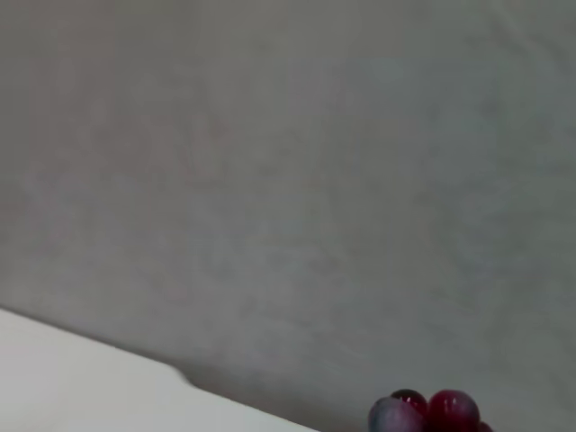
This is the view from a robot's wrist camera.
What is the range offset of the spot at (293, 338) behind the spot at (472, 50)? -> Approximately 11.9 cm.
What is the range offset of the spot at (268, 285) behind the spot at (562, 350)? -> Approximately 11.1 cm.
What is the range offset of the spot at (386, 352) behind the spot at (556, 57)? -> Approximately 10.1 cm.
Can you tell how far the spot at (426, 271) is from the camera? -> Approximately 53.1 cm.
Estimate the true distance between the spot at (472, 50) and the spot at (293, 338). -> Approximately 34.3 cm.
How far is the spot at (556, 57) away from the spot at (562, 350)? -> Approximately 25.6 cm.
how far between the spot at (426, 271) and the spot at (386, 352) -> Approximately 9.6 cm.
